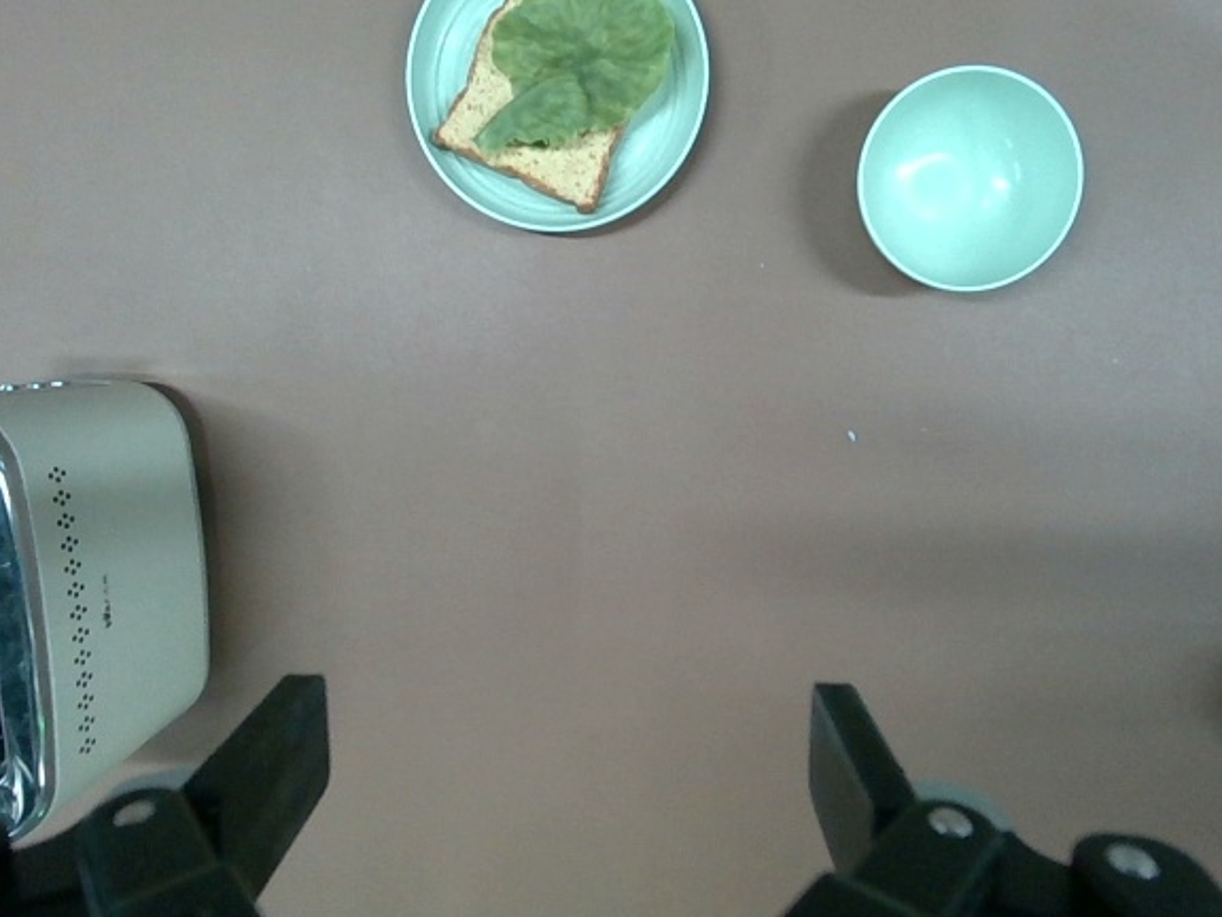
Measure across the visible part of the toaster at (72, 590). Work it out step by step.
Actual span: about 24.8 cm
Edges: (72, 381), (72, 799)
Apparent span = 799 - 381 = 418 px
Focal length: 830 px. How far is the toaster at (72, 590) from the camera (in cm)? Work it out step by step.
Distance from the camera = focal length * actual span / apparent span = 830 * 24.8 / 418 = 49.2 cm
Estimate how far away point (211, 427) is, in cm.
59.4
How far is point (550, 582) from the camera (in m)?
0.59
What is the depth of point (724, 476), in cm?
57.8
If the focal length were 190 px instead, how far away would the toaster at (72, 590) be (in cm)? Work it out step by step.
Distance from the camera = focal length * actual span / apparent span = 190 * 24.8 / 418 = 11.3 cm
